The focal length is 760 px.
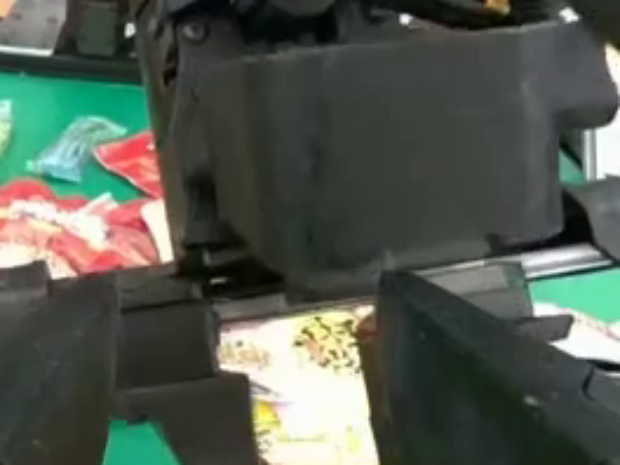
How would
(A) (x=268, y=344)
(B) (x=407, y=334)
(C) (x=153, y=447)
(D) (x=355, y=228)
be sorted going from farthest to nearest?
(A) (x=268, y=344), (C) (x=153, y=447), (D) (x=355, y=228), (B) (x=407, y=334)

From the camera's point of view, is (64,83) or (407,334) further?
(64,83)

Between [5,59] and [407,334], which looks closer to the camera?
[407,334]

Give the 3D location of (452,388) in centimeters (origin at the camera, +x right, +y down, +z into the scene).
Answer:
(1.4, 1.6, 8.7)

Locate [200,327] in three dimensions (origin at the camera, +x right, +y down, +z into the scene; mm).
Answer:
(-23, 20, 162)

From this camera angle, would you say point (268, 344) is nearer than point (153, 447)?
No

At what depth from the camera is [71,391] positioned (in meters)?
0.077

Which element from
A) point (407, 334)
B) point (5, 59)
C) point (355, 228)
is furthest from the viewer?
point (5, 59)

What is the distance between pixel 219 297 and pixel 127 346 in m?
0.023

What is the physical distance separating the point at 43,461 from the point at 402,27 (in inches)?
5.63

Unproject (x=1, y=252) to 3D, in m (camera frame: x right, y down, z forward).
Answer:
(-0.151, 0.011, 0.356)

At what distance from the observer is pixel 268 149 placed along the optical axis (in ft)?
0.399

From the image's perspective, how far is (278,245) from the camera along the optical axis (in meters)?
0.125

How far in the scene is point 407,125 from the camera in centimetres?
12.3

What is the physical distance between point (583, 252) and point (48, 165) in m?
0.350

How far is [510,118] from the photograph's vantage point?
0.126 metres

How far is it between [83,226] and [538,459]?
361 mm

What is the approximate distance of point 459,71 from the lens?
12.4 centimetres

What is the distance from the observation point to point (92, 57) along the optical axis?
1.862ft

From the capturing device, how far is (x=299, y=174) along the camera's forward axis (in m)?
0.122

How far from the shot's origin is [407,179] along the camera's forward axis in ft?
0.408

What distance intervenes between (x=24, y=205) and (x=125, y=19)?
0.232 meters

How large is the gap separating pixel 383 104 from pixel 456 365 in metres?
0.050
